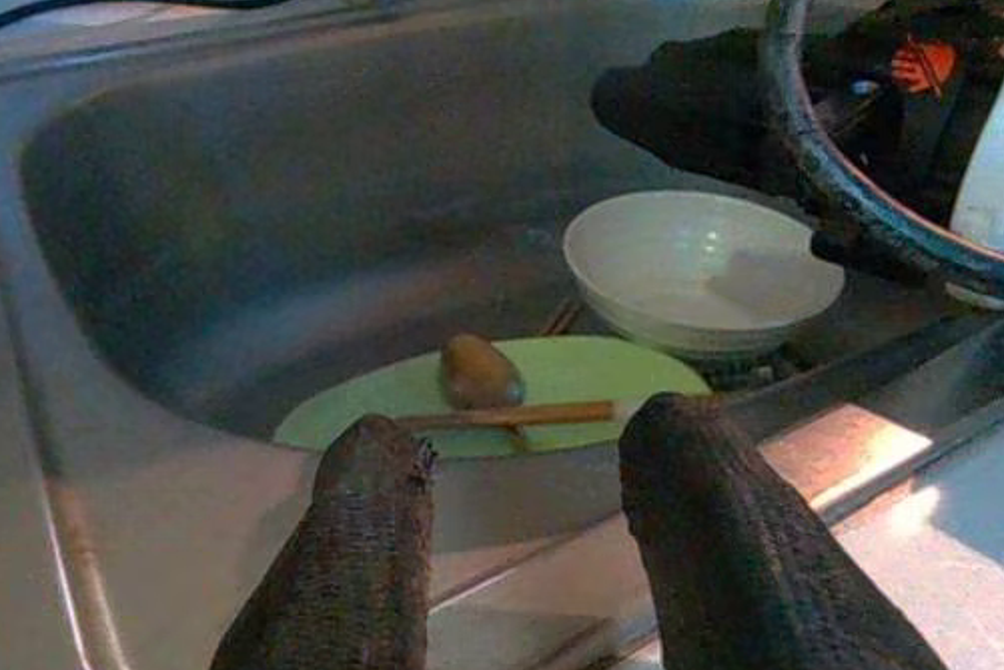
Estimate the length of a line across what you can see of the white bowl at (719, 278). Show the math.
True size: about 15.6 cm
Endpoints: (566, 240), (829, 306)
Size in the image = sqrt((829 - 566)^2 + (306 - 240)^2) = 271 px
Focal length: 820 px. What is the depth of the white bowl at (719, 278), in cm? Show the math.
Depth = focal length * true size / size in the image = 820 * 15.6 / 271 = 47.2 cm
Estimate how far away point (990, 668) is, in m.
0.122
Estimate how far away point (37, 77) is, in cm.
37.8
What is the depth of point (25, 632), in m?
0.124
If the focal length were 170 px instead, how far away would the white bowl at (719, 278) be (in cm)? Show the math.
Depth = focal length * true size / size in the image = 170 * 15.6 / 271 = 9.8 cm
